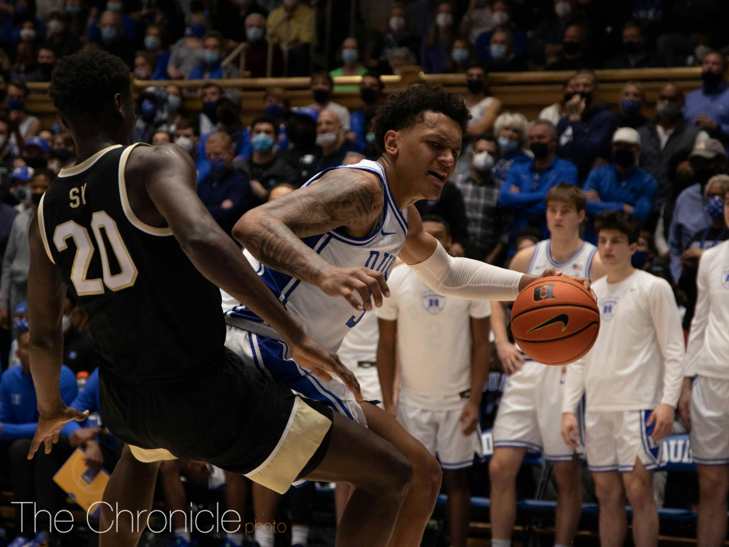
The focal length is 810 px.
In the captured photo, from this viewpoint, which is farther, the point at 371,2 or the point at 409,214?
the point at 371,2

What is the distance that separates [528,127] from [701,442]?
392 centimetres

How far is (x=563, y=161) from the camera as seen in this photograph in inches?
288

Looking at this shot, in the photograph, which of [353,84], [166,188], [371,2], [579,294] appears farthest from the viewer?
[371,2]

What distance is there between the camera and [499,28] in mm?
9656

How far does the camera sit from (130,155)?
269 centimetres

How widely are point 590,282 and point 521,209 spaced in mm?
3252

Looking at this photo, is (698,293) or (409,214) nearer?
(409,214)

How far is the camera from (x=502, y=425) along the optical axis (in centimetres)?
558

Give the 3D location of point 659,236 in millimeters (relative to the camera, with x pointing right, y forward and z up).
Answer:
(2534, 6961, 315)

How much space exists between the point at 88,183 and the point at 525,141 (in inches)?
227

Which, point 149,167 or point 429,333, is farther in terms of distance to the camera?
point 429,333

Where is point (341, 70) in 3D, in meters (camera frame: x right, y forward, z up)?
(-0.30, 10.59, 2.66)

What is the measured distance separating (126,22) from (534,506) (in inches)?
405

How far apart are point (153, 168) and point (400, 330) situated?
11.3ft

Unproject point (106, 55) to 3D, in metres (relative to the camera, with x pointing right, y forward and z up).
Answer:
(-0.91, 2.86, 0.77)

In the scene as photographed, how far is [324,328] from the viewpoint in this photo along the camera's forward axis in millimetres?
3182

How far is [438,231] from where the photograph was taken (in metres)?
5.84

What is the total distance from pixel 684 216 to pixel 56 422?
5155 mm

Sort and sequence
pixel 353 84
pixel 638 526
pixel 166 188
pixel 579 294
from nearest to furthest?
1. pixel 166 188
2. pixel 579 294
3. pixel 638 526
4. pixel 353 84

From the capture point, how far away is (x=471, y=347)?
5.80 meters

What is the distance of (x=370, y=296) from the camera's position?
2.44 metres

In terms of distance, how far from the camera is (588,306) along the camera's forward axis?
366 cm
